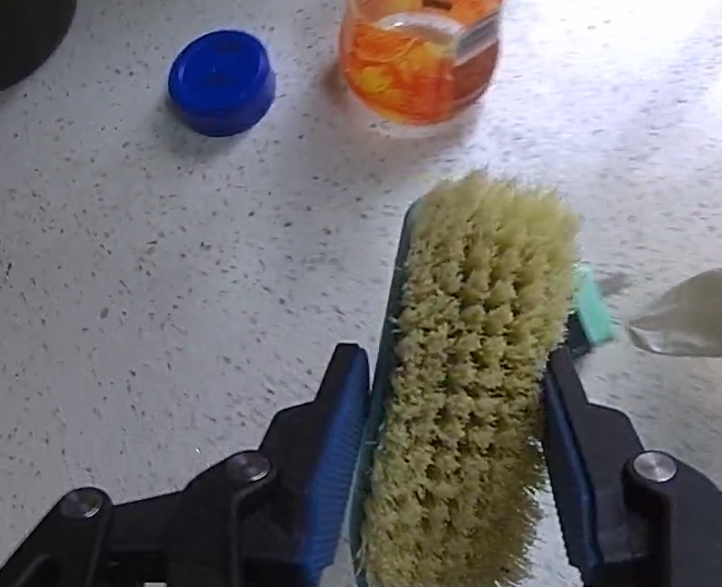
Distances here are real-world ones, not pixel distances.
Straight-line distance, the spot at (274, 391) to the spot at (272, 506): 107mm.
From where the picture was taken, the spot at (85, 317) is about 195mm away.
The spot at (671, 445) sits 175mm from the camera.
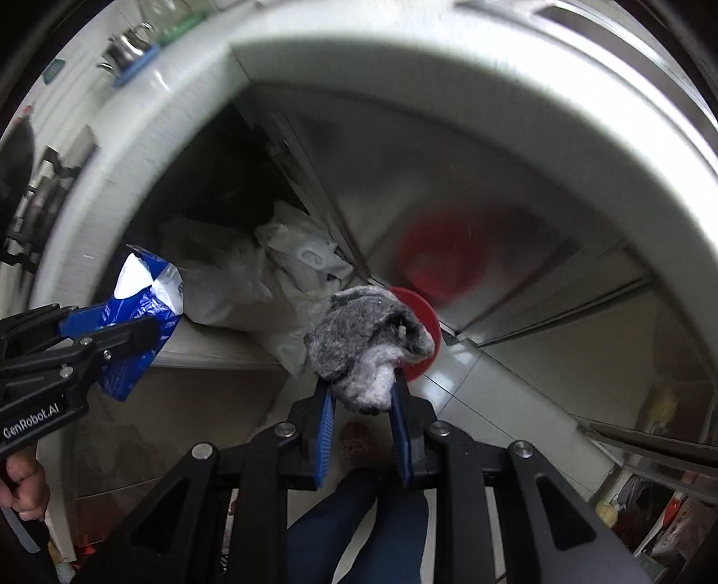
Straight-line distance, the spot at (328, 237) to the spot at (313, 289): 177mm.
From where the picture was taken, the spot at (413, 444) is about 70mm away.
The spot at (450, 121) sits 101mm from the camera.
